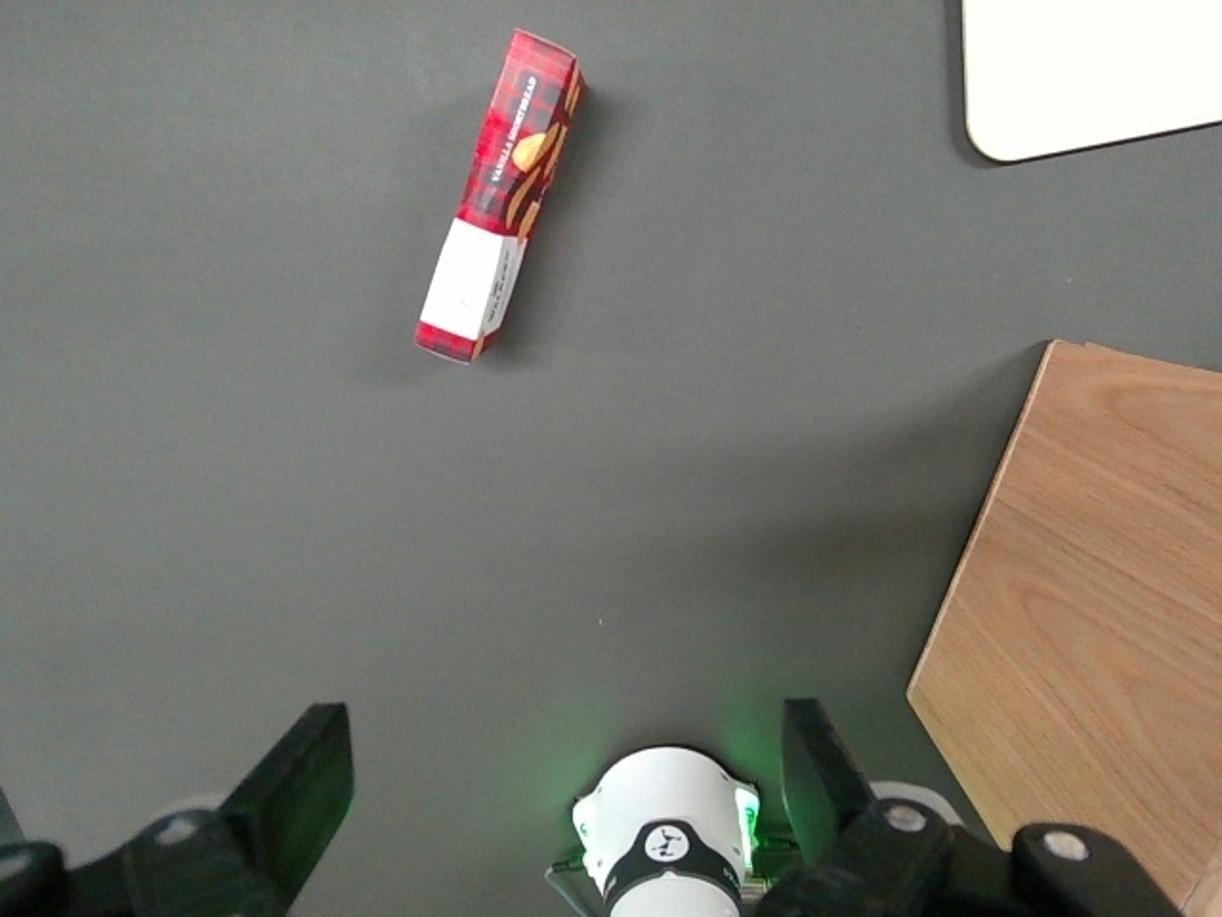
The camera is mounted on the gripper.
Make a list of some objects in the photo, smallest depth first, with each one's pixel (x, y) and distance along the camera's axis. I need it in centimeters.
red snack box: [524, 132]; 47.2 cm
white rectangular board: [1043, 77]; 54.7 cm

